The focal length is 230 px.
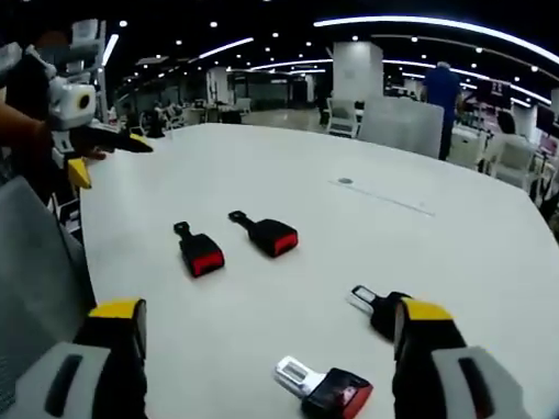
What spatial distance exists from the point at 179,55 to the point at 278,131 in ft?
18.674

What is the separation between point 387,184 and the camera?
58.4 centimetres

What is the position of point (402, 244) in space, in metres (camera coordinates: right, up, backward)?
(0.211, -0.060, -0.354)

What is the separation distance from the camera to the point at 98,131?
262mm

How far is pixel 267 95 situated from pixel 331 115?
346.4 cm

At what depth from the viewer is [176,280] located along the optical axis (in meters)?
0.280

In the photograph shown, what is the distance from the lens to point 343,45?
424.4 centimetres

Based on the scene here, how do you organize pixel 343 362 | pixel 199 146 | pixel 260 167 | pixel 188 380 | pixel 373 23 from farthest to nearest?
pixel 373 23
pixel 199 146
pixel 260 167
pixel 343 362
pixel 188 380

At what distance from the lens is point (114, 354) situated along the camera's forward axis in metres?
0.058

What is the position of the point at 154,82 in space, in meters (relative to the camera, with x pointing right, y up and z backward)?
(-3.322, 3.427, -4.885)

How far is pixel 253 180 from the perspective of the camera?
59.9 centimetres

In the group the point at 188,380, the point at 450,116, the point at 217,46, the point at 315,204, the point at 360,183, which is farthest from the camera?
the point at 217,46

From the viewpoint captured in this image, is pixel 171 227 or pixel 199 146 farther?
pixel 199 146

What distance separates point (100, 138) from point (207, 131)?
1.219m

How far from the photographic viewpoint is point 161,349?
0.187 metres

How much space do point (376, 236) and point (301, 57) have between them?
20.854 ft

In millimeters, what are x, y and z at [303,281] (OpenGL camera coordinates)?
(32, -94, -291)

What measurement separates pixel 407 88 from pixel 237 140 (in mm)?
6125

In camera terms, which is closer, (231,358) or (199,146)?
(231,358)

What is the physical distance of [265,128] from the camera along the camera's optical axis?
1361 millimetres

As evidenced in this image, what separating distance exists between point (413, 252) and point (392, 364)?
206 mm

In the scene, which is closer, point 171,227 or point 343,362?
point 343,362

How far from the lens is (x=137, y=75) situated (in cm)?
456.4
